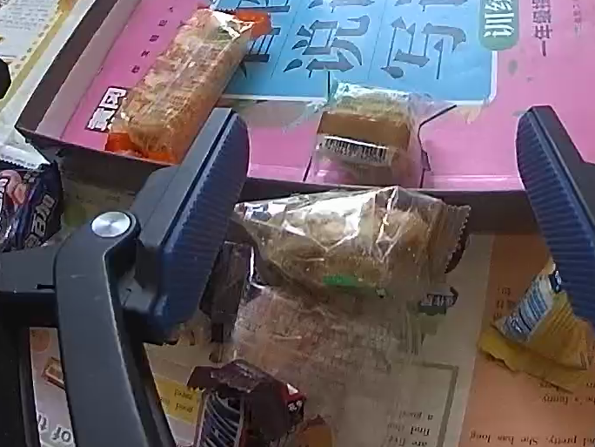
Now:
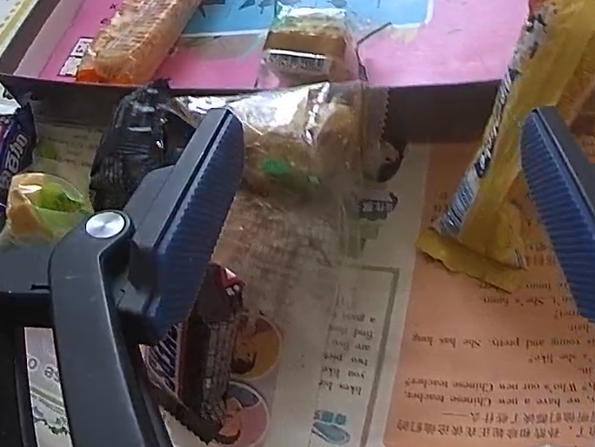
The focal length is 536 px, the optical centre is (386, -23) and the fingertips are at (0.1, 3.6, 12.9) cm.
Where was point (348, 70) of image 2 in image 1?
[411, 160]
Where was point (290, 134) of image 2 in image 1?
[359, 250]
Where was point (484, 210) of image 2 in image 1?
[557, 321]
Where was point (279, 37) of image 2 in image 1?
[336, 120]
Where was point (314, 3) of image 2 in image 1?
[368, 70]
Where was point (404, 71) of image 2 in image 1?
[469, 157]
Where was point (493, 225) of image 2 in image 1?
[565, 335]
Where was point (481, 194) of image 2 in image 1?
[556, 308]
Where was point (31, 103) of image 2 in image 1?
[58, 160]
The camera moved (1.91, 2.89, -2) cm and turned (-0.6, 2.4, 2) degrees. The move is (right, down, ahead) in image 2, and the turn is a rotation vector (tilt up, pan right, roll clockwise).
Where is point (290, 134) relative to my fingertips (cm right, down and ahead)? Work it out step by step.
Same point in image 1: (359, 250)
Lens distortion: too large to triangulate
Depth ≈ 16.1 cm
Right of the camera ≈ -3.0 cm
Down from the camera ≈ 4.9 cm
From the fingertips = (right, down, depth) - fingertips = (-3.0, 4.9, 16.1) - (0.1, 3.6, 12.9) = (-3.1, 1.3, 3.2) cm
Between the fingers? no
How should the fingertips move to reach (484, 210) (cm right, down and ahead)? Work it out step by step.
Same point in image 1: (557, 321)
Lens distortion: too large to triangulate
Depth ≈ 15.4 cm
Right of the camera ≈ 3.1 cm
Down from the camera ≈ 7.3 cm
From the fingertips = (right, down, depth) - fingertips = (3.1, 7.3, 15.4) - (0.1, 3.6, 12.9) = (3.0, 3.7, 2.5) cm
Between the fingers? no
